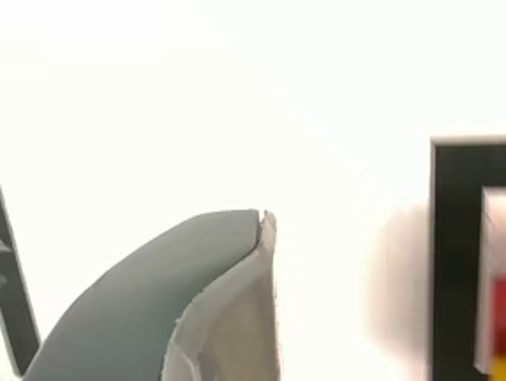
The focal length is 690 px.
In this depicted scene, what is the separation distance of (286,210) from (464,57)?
8.0 centimetres

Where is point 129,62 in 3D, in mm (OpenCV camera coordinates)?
(-44, -45, 254)

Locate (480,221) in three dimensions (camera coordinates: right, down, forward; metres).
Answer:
(0.078, 0.011, 0.235)

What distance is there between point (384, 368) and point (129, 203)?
11.9 centimetres

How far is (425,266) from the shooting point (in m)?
0.246

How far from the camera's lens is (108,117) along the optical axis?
0.263 meters

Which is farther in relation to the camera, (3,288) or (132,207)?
(3,288)

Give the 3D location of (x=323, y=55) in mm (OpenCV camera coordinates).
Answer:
(23, -44, 234)

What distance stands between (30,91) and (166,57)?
58 mm

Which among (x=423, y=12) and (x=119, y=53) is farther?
(x=119, y=53)

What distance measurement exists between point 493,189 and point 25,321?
205mm

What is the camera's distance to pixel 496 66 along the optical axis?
0.220 metres

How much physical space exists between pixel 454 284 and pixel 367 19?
0.096 metres

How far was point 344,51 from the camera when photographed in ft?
0.761

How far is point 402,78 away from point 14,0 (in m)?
0.141

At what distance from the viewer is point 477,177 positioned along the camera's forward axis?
0.232m

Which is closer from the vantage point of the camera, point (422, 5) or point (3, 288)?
point (422, 5)

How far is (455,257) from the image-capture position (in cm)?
24.1

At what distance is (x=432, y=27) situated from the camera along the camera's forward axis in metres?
0.222

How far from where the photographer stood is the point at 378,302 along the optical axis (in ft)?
0.836

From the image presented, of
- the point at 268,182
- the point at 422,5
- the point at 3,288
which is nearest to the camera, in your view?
the point at 422,5

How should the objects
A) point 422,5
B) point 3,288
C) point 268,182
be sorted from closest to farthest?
1. point 422,5
2. point 268,182
3. point 3,288

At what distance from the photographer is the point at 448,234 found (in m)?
0.240
